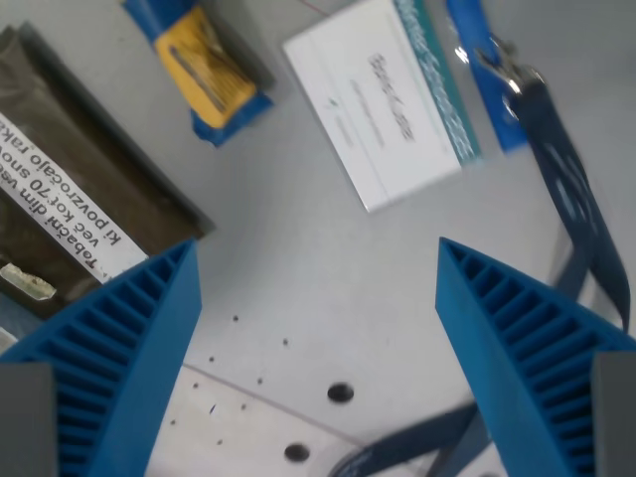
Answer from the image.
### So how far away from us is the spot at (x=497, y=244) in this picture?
around 0.360 metres

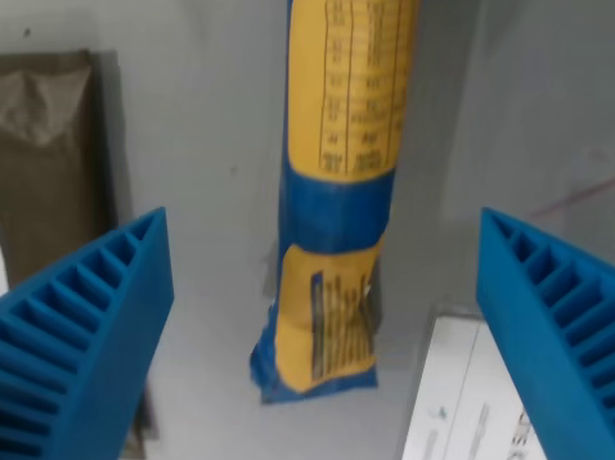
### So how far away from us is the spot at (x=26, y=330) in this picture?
around 0.109 metres

